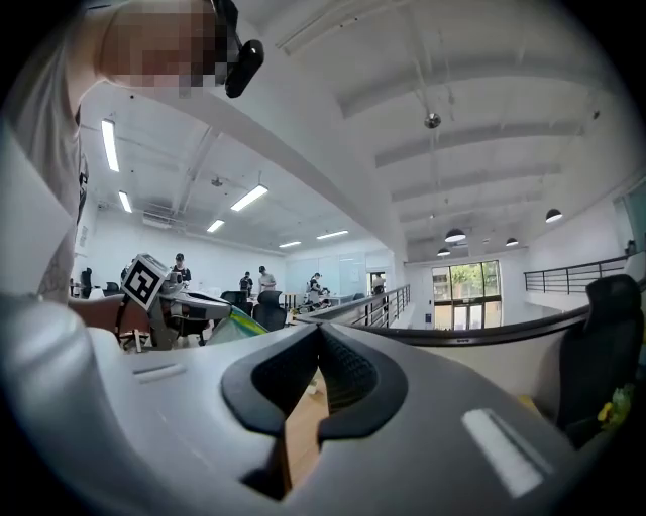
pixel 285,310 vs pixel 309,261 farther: pixel 309,261
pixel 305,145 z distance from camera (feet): 3.5
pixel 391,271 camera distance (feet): 16.3
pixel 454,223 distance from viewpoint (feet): 16.6
